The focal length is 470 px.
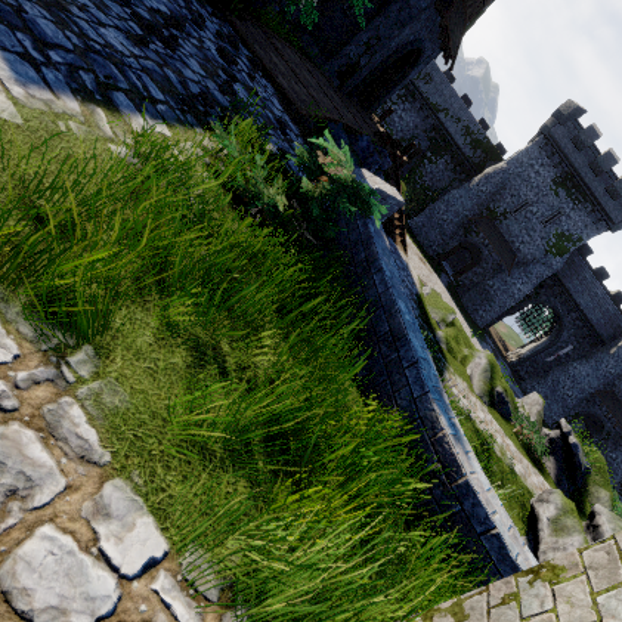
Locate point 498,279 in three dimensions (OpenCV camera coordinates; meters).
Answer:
(17.45, -2.87, 42.30)

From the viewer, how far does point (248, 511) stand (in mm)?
2737

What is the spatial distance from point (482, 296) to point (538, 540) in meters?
34.9

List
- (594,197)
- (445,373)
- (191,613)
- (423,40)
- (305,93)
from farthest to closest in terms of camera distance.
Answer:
1. (594,197)
2. (423,40)
3. (445,373)
4. (305,93)
5. (191,613)

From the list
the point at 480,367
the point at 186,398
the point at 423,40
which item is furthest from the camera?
the point at 423,40

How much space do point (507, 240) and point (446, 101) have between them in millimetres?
14299

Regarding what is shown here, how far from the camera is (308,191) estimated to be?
5255 mm

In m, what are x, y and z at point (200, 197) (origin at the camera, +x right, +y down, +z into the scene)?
(-0.93, -0.98, 4.16)

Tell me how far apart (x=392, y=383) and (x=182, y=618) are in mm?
3086

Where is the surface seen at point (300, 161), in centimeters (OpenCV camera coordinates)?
(-10, -184, 585)

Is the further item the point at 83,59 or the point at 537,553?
the point at 537,553

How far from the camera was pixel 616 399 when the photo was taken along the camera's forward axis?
41.3m

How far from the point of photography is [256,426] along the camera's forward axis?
3224 mm

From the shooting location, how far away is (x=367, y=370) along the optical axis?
5.12m

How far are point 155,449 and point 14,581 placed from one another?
2.73ft

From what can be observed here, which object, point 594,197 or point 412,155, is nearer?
point 412,155

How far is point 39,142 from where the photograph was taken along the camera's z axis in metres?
3.23

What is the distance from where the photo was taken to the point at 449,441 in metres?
4.12

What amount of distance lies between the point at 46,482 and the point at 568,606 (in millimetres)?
2392

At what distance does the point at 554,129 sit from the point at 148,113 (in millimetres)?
42387

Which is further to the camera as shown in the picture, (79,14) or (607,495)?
(607,495)

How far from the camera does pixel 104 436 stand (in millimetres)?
2335

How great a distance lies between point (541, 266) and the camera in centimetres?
4121
